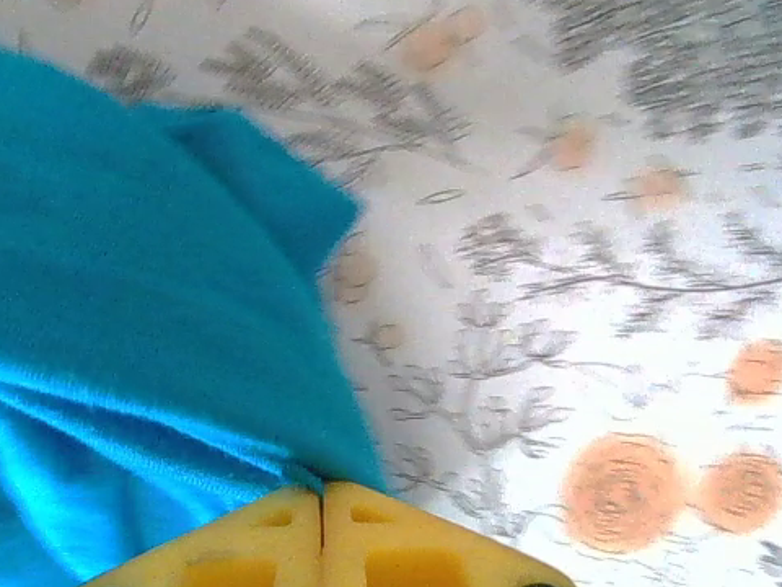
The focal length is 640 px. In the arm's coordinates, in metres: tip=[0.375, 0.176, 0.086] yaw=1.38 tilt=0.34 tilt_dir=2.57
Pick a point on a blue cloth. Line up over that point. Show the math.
Blue cloth: pixel (59, 349)
Where the gripper would land: (277, 375)
Error right in the image ≈ -0.037 m
Error up in the image ≈ 0.024 m
Image right, in the arm's axes = (cos(yaw), sin(yaw)) = (cos(1.38), sin(1.38)) = (0.190, 0.982)
Image up, in the arm's axes = (-sin(yaw), cos(yaw)) = (-0.982, 0.190)
Move = error right * image right + error up * image up = -0.037 * (0.190, 0.982) + 0.024 * (-0.982, 0.190) = (-0.031, -0.032) m
Target = tip + move = (0.375, 0.176) + (-0.031, -0.032) = (0.344, 0.144) m
Length of the move = sqrt((-0.031)^2 + (-0.032)^2) = 0.045 m
Lined up before moving (within 0.02 m)? 0.045 >= 0.02, so no
